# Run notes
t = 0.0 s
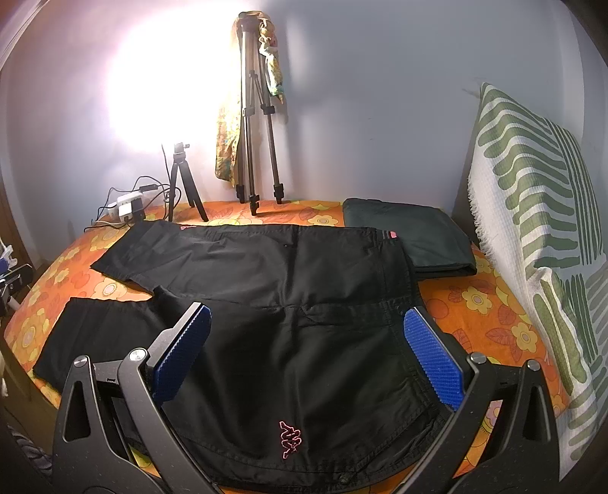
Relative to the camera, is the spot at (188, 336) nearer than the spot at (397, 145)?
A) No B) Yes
B)
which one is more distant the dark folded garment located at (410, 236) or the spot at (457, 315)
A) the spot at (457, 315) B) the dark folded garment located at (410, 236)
B)
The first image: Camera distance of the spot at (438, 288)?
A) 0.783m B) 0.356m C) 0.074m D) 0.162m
B)
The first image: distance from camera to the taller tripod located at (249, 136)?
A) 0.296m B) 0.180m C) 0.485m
C)
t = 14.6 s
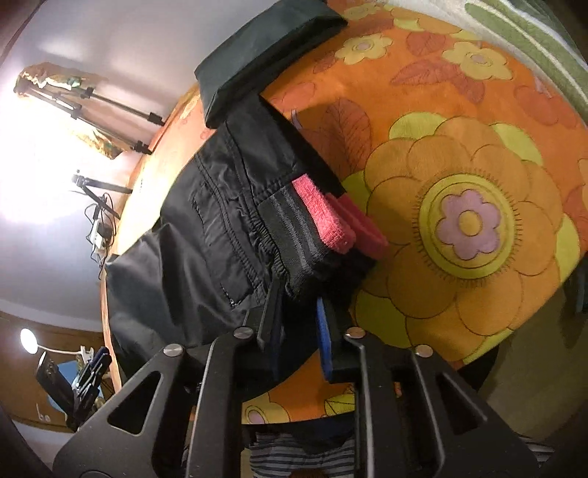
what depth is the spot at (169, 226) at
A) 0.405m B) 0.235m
B)
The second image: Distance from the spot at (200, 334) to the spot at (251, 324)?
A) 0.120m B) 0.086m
A)
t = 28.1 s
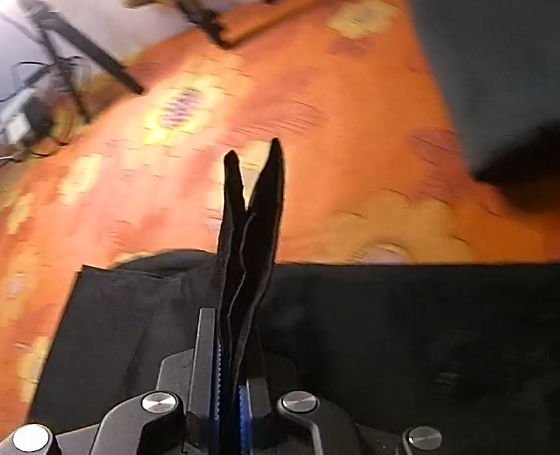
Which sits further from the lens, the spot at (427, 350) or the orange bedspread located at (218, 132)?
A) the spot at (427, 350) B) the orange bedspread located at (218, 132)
B)
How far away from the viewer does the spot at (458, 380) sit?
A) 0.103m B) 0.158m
B)
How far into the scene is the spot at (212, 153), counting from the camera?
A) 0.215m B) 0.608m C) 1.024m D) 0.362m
D)
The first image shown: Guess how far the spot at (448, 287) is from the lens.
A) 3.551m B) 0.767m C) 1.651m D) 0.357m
D)
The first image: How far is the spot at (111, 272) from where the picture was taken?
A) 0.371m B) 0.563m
A)
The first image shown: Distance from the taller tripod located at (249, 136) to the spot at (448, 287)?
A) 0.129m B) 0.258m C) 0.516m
C)
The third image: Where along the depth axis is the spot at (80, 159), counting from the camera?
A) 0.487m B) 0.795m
A)
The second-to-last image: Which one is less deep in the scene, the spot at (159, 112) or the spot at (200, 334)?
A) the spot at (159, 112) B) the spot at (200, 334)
B)
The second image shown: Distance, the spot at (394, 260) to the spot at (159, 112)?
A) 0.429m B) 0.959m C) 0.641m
C)
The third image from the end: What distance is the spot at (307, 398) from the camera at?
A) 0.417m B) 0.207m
B)
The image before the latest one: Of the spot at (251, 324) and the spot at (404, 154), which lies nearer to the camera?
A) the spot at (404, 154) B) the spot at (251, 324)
B)
